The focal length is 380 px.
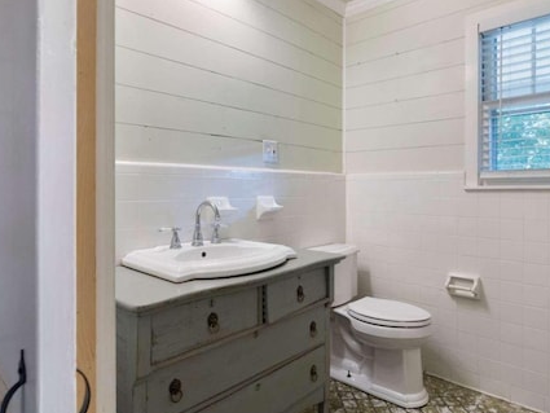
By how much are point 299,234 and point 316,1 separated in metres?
1.53

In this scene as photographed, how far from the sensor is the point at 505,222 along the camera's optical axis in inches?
80.2

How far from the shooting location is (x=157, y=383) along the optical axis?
46.9 inches

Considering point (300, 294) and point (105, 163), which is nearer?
point (105, 163)

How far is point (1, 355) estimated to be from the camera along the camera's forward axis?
1.74 ft

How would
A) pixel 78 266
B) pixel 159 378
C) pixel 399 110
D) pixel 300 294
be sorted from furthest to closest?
pixel 399 110 > pixel 300 294 > pixel 159 378 > pixel 78 266

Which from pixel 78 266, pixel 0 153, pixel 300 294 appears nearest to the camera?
pixel 0 153

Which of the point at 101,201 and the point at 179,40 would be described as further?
the point at 179,40

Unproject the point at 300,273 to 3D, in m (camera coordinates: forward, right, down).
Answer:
(1.62, 0.11, 0.28)

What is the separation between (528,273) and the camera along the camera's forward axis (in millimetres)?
1974

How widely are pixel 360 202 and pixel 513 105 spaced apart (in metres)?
1.08

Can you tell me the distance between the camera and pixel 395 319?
6.51ft

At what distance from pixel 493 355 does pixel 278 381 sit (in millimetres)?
1328

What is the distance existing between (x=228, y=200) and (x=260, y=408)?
942mm

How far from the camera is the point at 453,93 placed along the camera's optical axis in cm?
219

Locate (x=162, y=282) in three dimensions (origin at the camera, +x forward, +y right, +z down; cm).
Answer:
(132, -38, 25)

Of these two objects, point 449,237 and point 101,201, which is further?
point 449,237

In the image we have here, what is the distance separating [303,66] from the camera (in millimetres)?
2398

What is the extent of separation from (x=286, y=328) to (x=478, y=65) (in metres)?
1.77

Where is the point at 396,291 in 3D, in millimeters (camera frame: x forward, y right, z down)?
(2484, 797, 553)

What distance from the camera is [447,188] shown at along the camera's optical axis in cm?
223

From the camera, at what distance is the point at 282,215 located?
2247 millimetres

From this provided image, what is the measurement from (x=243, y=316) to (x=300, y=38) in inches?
69.9
